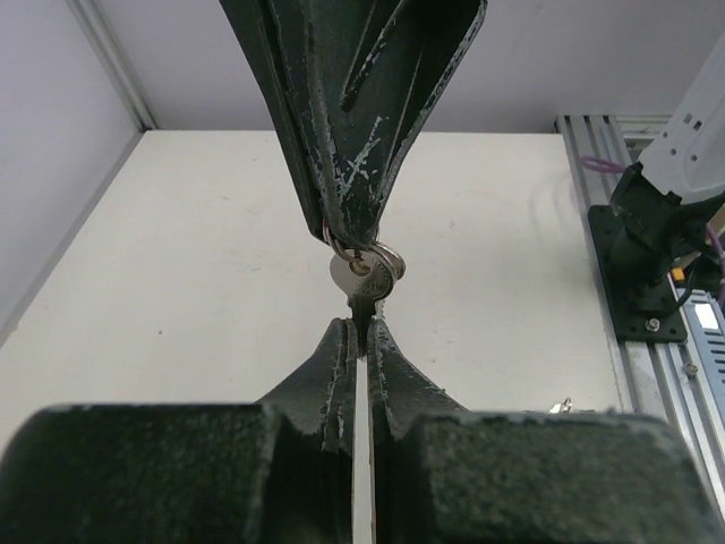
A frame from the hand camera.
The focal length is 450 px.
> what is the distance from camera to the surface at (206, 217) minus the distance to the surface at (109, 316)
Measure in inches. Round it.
4
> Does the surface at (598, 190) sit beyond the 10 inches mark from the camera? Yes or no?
Yes.
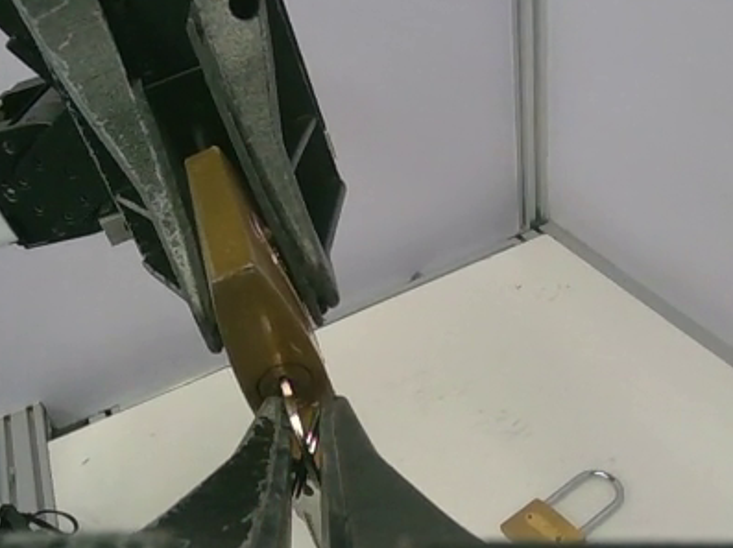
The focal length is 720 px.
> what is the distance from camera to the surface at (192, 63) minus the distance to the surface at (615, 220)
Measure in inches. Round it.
-28
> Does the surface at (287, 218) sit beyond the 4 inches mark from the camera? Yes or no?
Yes.
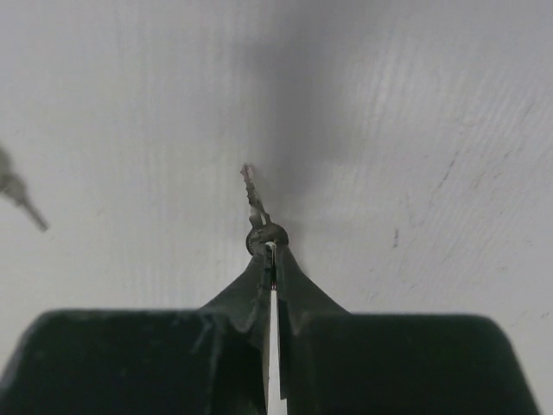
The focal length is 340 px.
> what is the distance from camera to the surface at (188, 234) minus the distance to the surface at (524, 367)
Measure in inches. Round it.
-2
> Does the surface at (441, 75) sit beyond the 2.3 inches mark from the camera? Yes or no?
Yes.
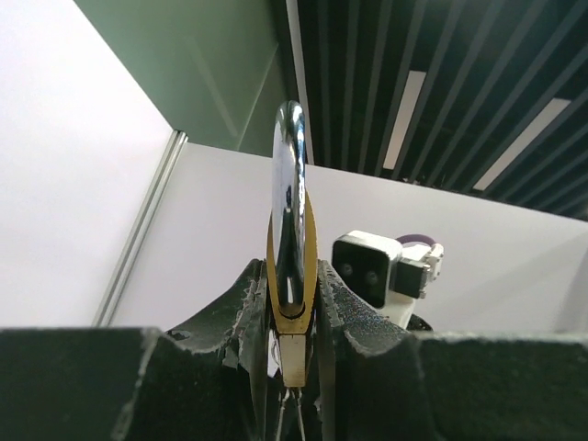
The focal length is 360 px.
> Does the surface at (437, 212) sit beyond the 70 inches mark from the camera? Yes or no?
No.
